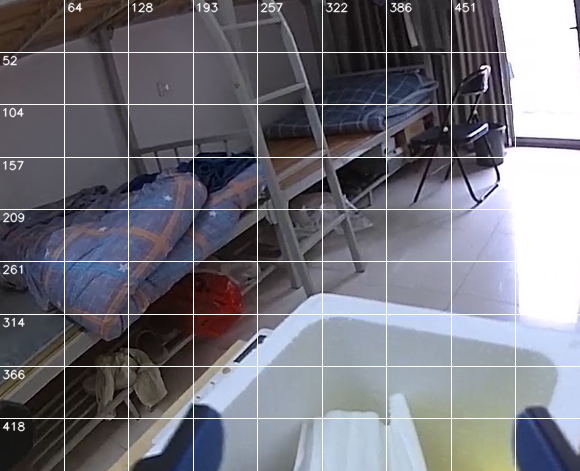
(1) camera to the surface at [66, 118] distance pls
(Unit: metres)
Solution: Close to 2.13 m.
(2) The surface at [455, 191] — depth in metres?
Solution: 2.67 m or so.
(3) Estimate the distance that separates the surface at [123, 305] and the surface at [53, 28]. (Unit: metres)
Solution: That's roughly 1.32 m.
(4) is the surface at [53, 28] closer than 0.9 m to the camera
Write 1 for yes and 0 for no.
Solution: 0
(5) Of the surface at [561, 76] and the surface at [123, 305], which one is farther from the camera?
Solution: The surface at [561, 76], it's more distant.
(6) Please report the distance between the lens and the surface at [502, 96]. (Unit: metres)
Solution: 3.07 m.
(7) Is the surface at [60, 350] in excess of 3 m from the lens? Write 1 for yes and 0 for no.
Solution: 0
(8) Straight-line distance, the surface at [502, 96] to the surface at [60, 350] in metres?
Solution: Straight line: 3.20 m.
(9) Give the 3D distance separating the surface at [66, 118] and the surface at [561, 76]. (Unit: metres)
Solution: Around 3.21 m.
